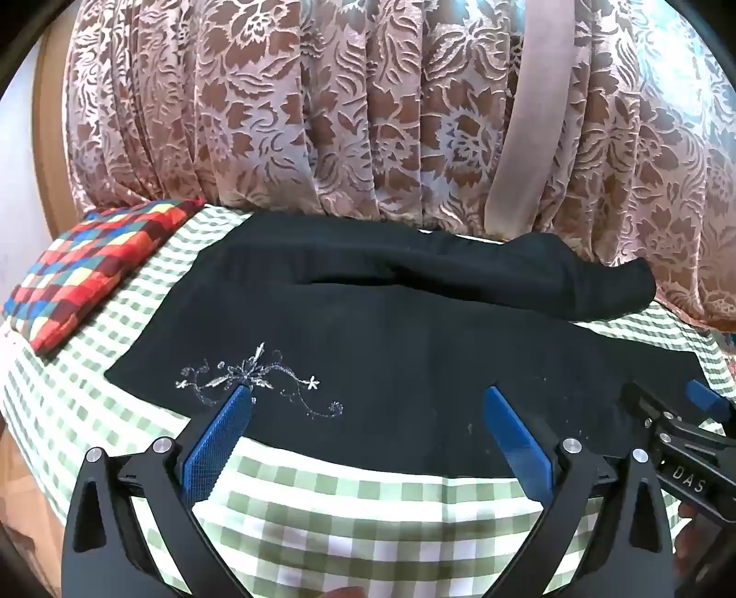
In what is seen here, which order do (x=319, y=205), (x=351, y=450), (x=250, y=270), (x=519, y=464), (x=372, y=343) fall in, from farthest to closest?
1. (x=319, y=205)
2. (x=250, y=270)
3. (x=372, y=343)
4. (x=351, y=450)
5. (x=519, y=464)

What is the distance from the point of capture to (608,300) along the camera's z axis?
1.073 feet

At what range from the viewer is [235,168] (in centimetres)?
43.0

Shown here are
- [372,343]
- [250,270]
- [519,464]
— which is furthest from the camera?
[250,270]

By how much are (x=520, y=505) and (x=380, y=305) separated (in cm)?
23.1

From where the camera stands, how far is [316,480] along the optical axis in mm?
166

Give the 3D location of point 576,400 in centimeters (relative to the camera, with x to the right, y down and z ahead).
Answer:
(20.0, 8.9, 21.0)

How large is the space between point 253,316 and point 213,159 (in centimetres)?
36.0

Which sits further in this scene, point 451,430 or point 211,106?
point 211,106

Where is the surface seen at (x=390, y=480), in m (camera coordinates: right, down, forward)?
(0.015, 0.118, 0.169)

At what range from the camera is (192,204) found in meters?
0.46

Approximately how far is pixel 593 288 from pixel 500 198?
0.22 m

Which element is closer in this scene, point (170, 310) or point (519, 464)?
point (519, 464)

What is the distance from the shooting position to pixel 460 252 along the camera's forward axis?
0.39m

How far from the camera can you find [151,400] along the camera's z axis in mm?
196

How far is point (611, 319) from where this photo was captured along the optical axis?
1.093 feet

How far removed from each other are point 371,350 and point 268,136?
382 mm

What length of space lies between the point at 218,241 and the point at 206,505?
0.39m

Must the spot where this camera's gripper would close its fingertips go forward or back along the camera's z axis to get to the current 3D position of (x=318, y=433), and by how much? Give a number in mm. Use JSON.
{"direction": "forward", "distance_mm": 62}

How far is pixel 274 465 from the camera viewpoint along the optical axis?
0.17 meters

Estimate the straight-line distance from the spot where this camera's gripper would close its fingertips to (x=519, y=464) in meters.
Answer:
0.08

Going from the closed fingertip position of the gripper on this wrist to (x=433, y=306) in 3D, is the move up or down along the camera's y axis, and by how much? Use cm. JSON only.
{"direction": "up", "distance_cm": 3.7}

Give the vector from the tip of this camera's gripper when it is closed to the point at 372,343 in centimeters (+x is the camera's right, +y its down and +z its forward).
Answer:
(0.4, -0.2, 12.7)

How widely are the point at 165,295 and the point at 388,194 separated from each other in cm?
38.5

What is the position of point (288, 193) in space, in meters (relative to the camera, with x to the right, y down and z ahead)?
(-0.147, -0.209, 0.475)

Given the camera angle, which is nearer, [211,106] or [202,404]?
[202,404]

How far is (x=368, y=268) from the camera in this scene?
315mm
